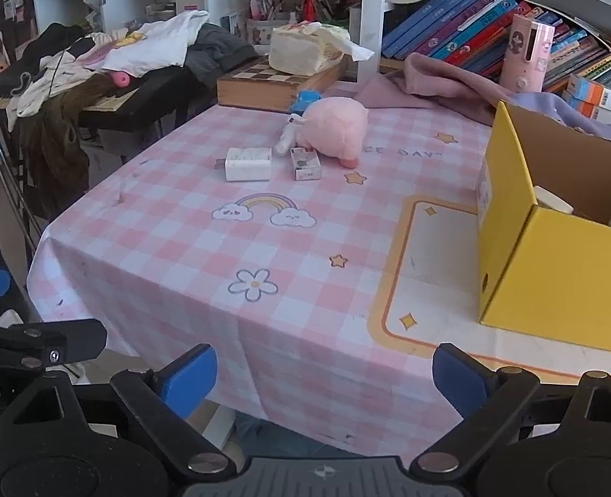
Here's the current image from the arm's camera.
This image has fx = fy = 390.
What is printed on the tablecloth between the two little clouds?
A rainbow
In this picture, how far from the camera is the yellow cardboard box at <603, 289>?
Approximately 8.9 in.
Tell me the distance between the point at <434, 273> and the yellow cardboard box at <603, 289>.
Approximately 6.0 in.
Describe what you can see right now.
A table with a pink and white checked cloth holds a pink plush toy, a couple of small white items and an open yellow box, with clothes piled at the left, books behind, and blue-tipped gripper fingers in the foreground.
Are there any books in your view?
Yes, at the back right.
